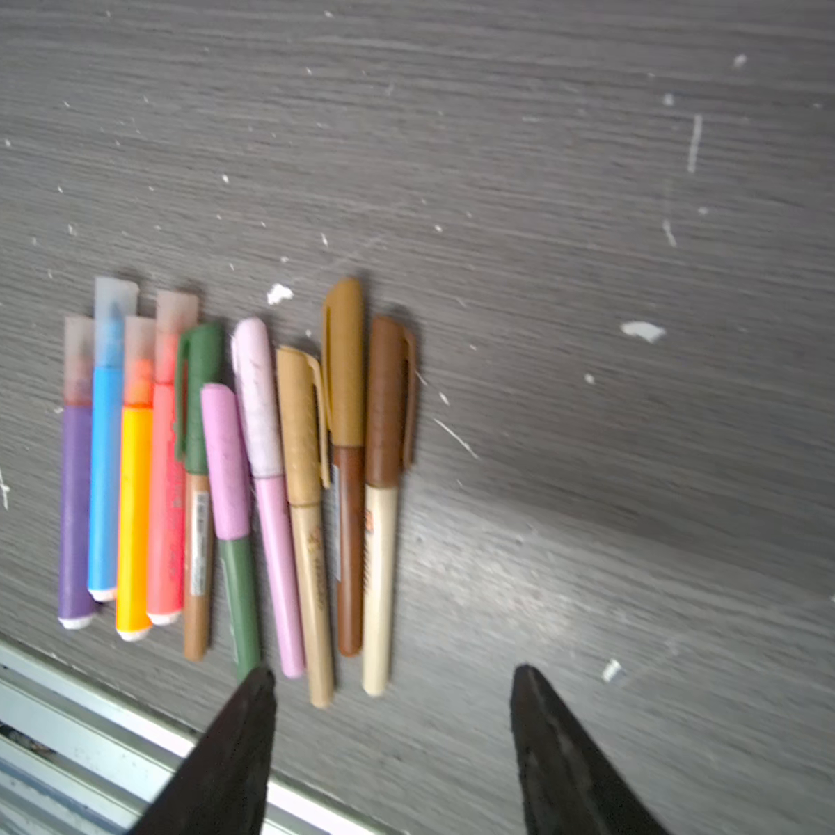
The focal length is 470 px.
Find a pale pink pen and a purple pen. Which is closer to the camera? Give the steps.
Pale pink pen: pixel (252, 352), depth: about 18.4 cm
Purple pen: pixel (80, 328), depth: about 20.4 cm
Depths: 18.4 < 20.4
Closer: pale pink pen
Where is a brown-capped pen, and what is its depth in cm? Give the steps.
Pixel: (344, 303)
Edges: (343, 280), (346, 656)
Span in pixels = sqrt((346 - 343)^2 + (656 - 280)^2) = 376 px
Physical span: about 13.6 cm
Distance from the camera = focal length * physical span / span in pixels = 470 * 13.6 / 376 = 17.0 cm
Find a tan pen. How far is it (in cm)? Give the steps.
Pixel: (303, 410)
Edges: (298, 351), (325, 706)
Span in pixels = sqrt((325 - 298)^2 + (706 - 351)^2) = 356 px
Physical span: about 13.5 cm
Distance from the camera = focal length * physical span / span in pixels = 470 * 13.5 / 356 = 17.8 cm
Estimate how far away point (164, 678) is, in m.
0.221
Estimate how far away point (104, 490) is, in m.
0.202
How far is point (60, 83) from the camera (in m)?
0.210
